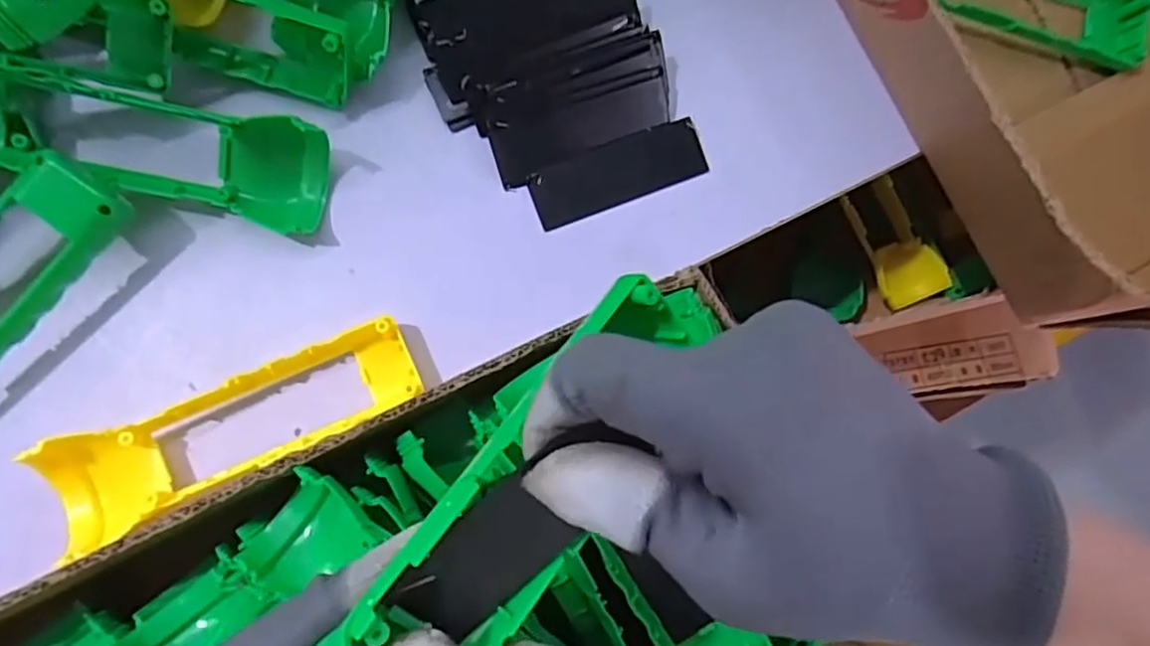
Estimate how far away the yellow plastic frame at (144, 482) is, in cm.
30.2
